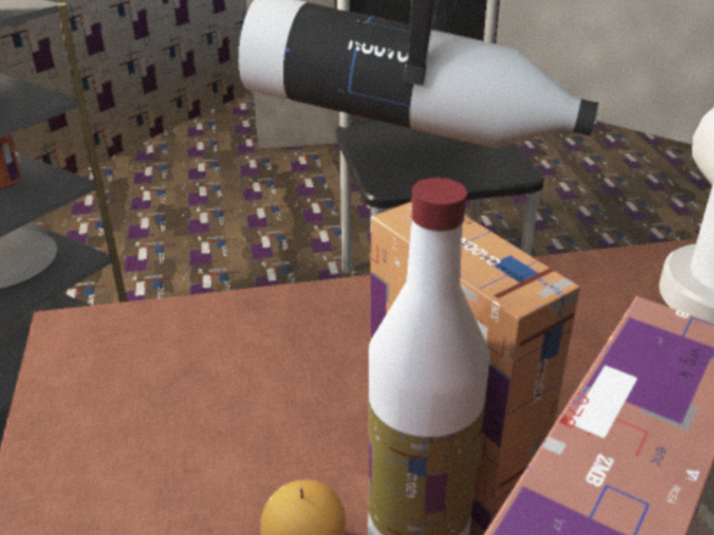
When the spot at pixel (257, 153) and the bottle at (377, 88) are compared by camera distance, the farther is the spot at pixel (257, 153).
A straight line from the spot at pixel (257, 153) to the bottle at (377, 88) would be 232.0 cm long.
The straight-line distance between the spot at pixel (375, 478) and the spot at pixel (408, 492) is 2.8 cm.
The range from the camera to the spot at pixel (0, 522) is 61.9 cm.
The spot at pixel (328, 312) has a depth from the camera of 82.8 cm.
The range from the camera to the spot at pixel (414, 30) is 60.9 cm.
